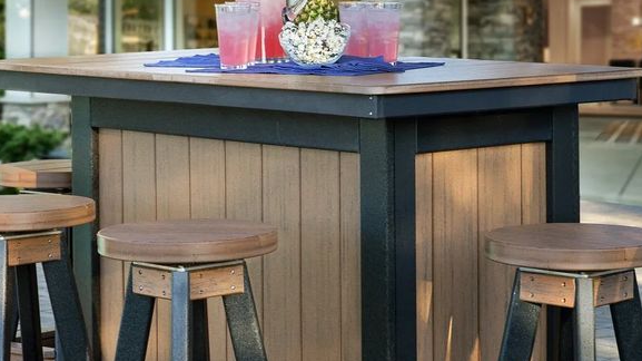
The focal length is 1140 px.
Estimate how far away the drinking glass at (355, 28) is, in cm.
305.9
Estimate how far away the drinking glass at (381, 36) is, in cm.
304.3
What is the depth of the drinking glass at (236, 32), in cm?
292.6
